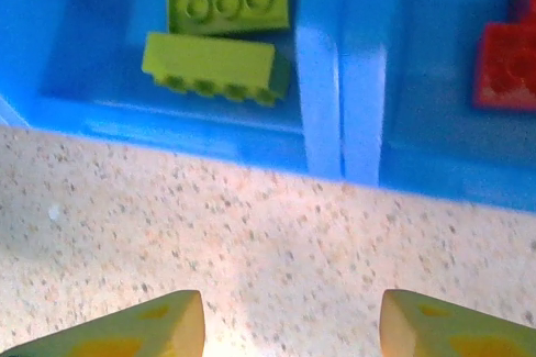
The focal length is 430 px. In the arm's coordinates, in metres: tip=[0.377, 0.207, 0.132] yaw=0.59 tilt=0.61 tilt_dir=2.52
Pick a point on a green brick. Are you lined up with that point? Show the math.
Green brick: pixel (241, 70)
Where the gripper would land if it went straight down: (349, 249)
Offset right in the image: about -0.041 m
Offset up in the image: about 0.081 m
Image right, in the arm's axes = (cos(yaw), sin(yaw)) = (cos(0.59), sin(0.59)) = (0.831, 0.556)
Image up, in the arm's axes = (-sin(yaw), cos(yaw)) = (-0.556, 0.831)
Move = offset right * image right + offset up * image up = -0.041 * (0.831, 0.556) + 0.081 * (-0.556, 0.831) = (-0.079, 0.045) m
New position = tip + move = (0.377, 0.207) + (-0.079, 0.045) = (0.298, 0.252) m
Length of the move = sqrt((-0.079)^2 + 0.045^2) = 0.091 m
Lined up (within 0.02 m)? 0.091 >= 0.02, so no
